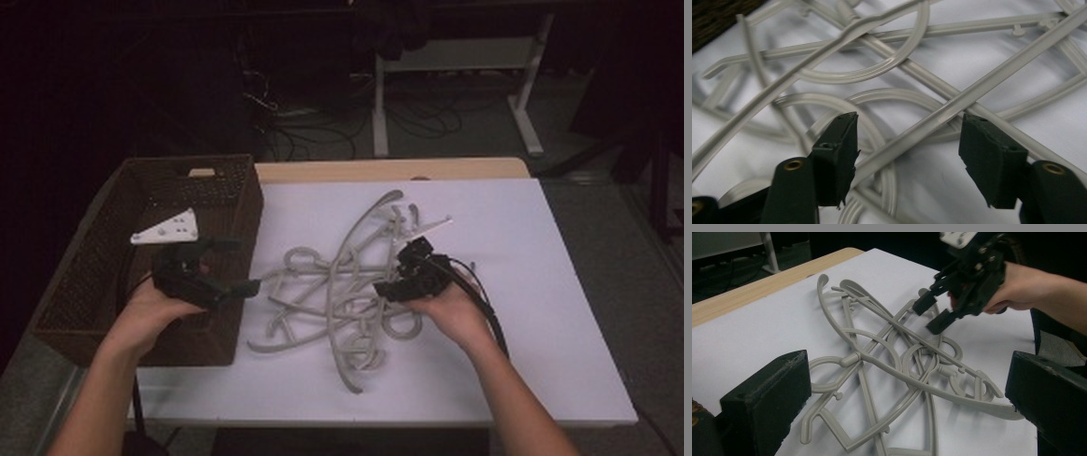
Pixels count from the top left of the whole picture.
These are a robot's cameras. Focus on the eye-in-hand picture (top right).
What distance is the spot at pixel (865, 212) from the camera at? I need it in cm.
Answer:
13.9 cm, roughly.
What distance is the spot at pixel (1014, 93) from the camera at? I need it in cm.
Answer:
16.0 cm, roughly.
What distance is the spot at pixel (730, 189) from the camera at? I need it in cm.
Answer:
15.5 cm, roughly.
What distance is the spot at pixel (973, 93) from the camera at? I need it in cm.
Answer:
13.9 cm, roughly.
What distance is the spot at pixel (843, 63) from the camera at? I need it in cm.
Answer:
19.4 cm, roughly.
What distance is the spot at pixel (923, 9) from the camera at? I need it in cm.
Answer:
16.6 cm, roughly.
